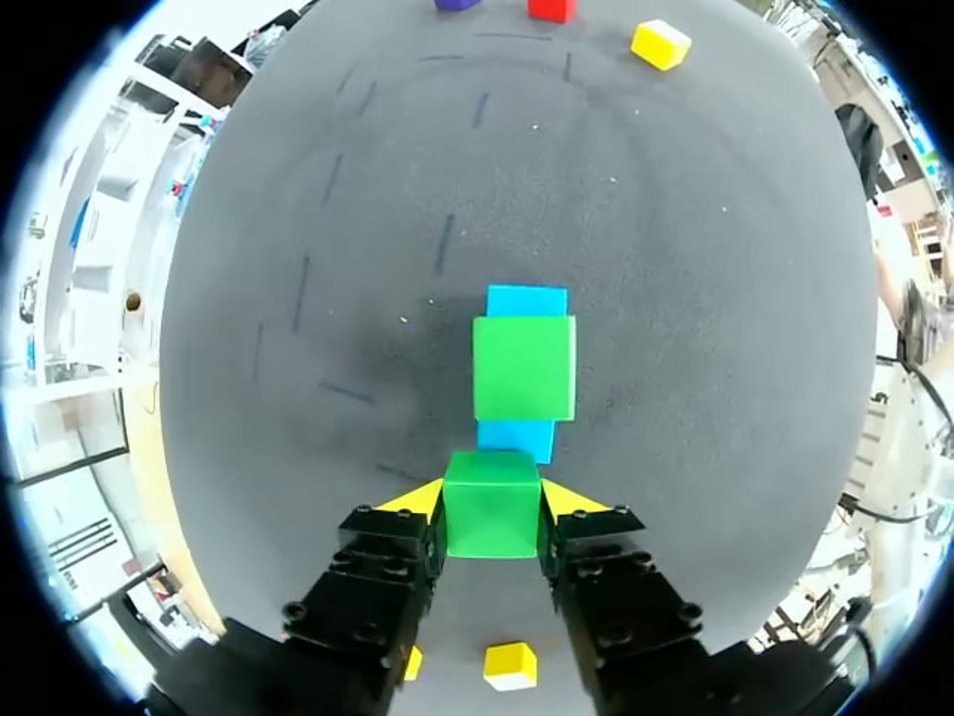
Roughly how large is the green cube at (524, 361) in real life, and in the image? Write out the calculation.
Actual size ~ 3.0 cm
Edges: (524, 316), (524, 419)
Apparent size = 419 - 316 = 103 px
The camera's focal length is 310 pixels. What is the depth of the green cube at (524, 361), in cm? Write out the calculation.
Depth = focal length * actual size / apparent size = 310 * 3.0 / 103 = 9.0 cm
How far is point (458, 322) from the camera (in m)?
0.150
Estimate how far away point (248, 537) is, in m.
0.180
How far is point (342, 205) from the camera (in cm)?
15.2
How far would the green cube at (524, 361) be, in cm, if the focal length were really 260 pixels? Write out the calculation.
Depth = focal length * actual size / apparent size = 260 * 3.0 / 103 = 7.6 cm
